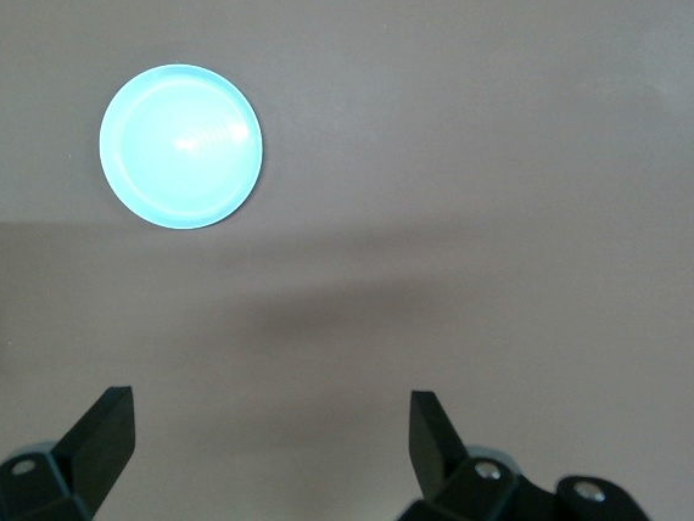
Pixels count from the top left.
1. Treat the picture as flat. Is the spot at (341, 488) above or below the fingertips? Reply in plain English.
The spot at (341, 488) appears below the fingertips in the picture.
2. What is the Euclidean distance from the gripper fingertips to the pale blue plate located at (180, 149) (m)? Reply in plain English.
It measures 0.435 m.
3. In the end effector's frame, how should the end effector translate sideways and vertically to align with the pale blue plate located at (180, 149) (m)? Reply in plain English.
Move the gripper 0.132 m left and 0.109 m up.
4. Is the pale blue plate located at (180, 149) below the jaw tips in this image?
No.
